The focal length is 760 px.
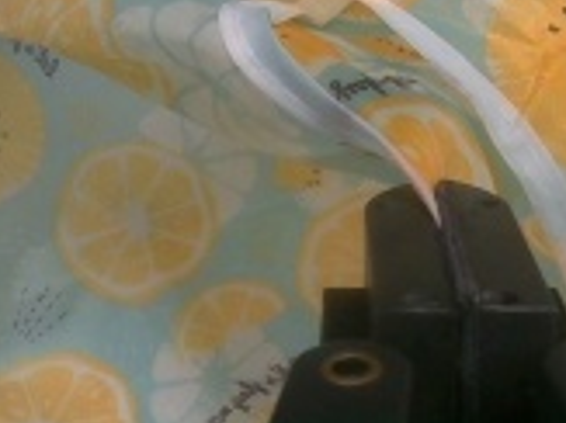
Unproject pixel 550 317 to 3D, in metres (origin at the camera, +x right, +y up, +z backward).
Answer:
(0.028, -0.011, -0.077)

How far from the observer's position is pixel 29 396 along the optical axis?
22.3cm

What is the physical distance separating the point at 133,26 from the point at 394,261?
0.301ft

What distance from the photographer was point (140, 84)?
0.561 ft

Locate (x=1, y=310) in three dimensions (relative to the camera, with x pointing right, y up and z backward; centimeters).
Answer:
(-8.1, -2.9, -23.0)

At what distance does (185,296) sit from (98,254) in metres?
0.028

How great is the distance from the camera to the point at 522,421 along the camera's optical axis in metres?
0.078

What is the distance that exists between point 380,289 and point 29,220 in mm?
153

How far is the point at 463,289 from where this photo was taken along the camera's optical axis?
82 mm

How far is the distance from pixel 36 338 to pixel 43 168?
0.056 metres

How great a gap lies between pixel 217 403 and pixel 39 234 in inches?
2.69

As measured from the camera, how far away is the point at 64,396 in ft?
0.726

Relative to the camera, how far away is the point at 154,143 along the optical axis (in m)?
0.187

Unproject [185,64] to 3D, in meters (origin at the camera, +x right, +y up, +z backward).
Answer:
(-0.019, 0.030, -0.157)

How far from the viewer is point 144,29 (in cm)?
15.7

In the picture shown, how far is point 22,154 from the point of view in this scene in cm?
20.1

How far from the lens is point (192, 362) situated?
0.715ft

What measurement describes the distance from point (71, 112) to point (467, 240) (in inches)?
4.98
